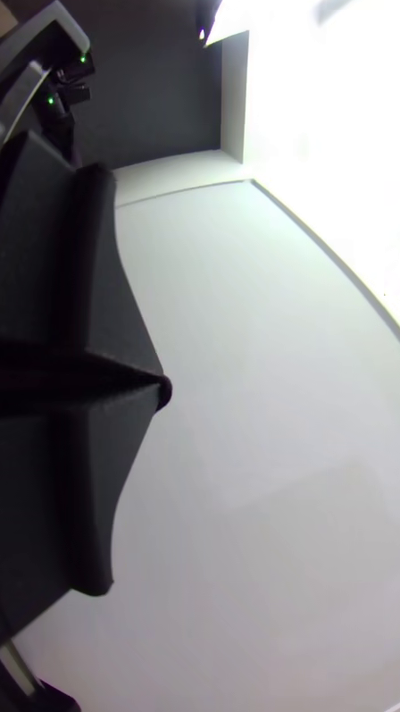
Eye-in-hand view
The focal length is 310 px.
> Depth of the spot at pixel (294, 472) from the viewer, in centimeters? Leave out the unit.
56.8
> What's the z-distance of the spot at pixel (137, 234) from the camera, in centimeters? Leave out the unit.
104.2
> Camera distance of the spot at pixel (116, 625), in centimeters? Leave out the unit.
41.3
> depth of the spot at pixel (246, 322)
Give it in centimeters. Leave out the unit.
78.4
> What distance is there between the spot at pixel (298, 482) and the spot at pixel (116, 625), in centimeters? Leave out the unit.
48.7
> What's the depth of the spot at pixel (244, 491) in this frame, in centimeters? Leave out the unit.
55.5
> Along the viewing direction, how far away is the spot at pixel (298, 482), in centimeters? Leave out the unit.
55.5
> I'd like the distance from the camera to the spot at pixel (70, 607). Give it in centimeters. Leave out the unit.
43.1
